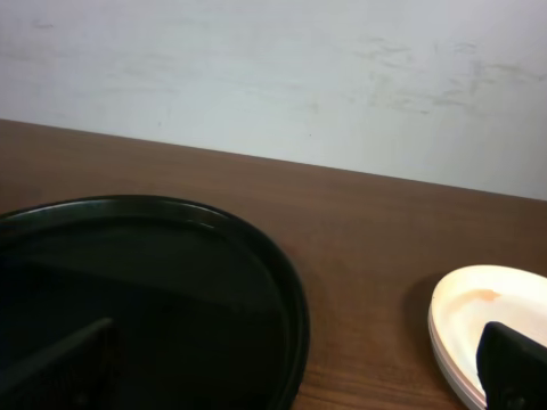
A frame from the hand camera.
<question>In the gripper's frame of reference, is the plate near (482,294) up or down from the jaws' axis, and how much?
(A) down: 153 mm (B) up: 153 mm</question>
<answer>A</answer>
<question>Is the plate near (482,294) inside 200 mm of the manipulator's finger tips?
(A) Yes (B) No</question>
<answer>B</answer>
